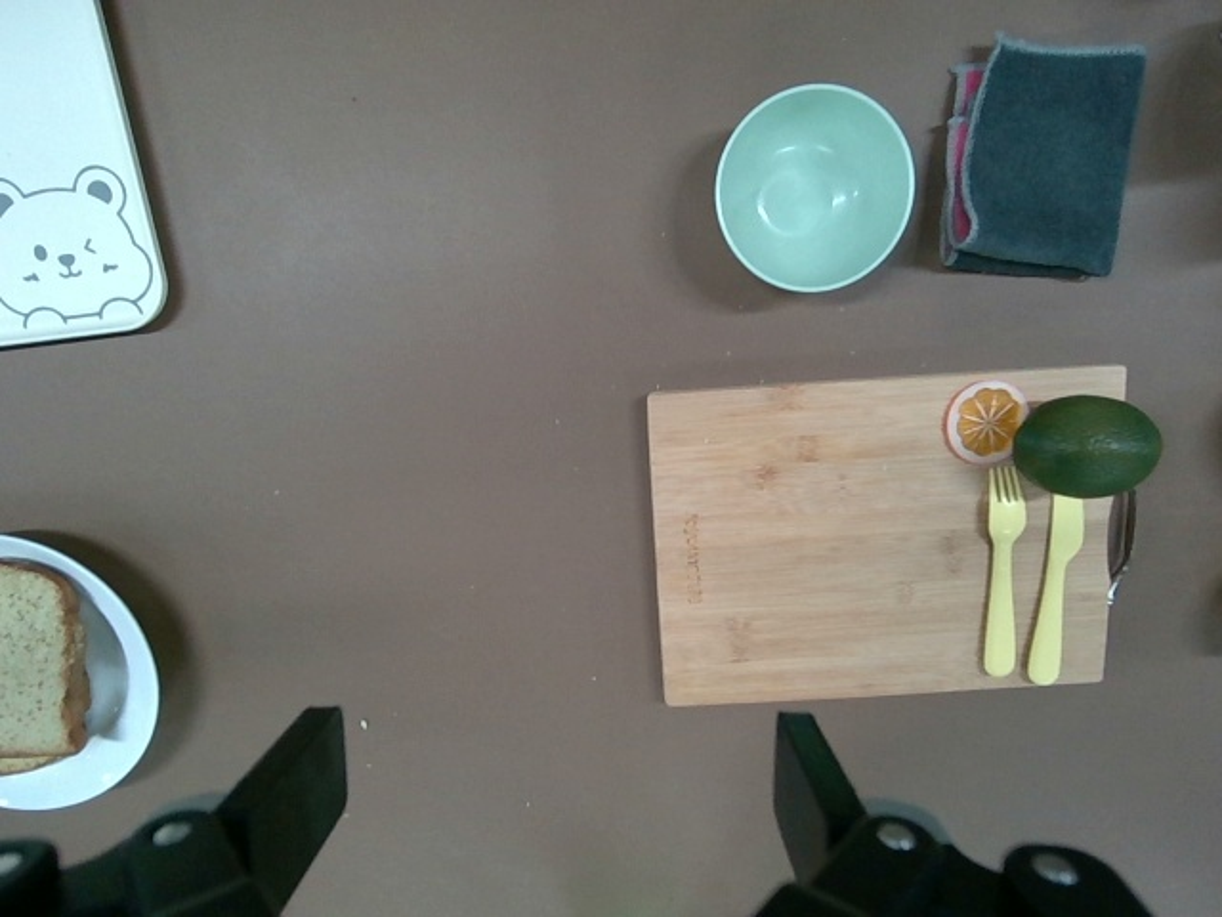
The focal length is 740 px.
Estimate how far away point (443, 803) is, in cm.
59.4
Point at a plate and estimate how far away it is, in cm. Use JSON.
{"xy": [121, 721], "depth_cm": 56.1}
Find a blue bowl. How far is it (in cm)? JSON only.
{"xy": [816, 180], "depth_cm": 47.6}
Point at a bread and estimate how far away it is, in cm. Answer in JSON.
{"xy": [44, 679], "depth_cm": 52.2}
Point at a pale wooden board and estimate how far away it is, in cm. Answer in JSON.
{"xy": [821, 539], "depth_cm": 52.6}
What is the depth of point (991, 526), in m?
0.513
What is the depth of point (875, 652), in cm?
54.4
